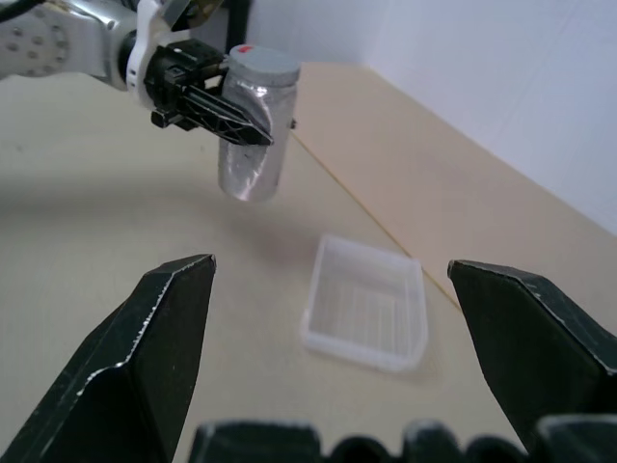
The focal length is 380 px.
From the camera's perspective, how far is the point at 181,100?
280mm

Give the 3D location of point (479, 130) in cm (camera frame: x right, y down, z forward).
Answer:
(34.8, -20.0, 75.1)

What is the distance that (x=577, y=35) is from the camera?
599mm

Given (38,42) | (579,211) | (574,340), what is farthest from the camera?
(579,211)

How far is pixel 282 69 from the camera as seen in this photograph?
0.280 meters

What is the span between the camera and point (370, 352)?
318 mm

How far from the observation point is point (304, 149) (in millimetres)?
570

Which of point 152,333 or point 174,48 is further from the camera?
point 174,48

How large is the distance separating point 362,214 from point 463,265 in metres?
0.385

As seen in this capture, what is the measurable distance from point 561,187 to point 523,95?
0.583 ft

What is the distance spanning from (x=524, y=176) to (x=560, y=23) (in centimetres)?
25.1

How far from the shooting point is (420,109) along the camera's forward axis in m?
0.832

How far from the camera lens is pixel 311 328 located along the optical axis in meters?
0.329

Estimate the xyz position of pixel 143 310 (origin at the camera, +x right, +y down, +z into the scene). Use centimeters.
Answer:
(-2.8, 1.4, 6.6)

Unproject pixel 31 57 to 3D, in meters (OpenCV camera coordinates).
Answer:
(-0.195, -0.125, 0.269)

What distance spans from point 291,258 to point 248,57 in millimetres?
191

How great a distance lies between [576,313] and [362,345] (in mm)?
273

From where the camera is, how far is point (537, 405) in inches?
2.76

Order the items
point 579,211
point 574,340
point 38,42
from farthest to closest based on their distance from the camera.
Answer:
1. point 579,211
2. point 38,42
3. point 574,340

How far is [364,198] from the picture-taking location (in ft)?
1.646

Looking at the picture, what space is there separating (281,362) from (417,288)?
0.543 ft

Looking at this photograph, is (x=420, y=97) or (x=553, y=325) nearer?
(x=553, y=325)
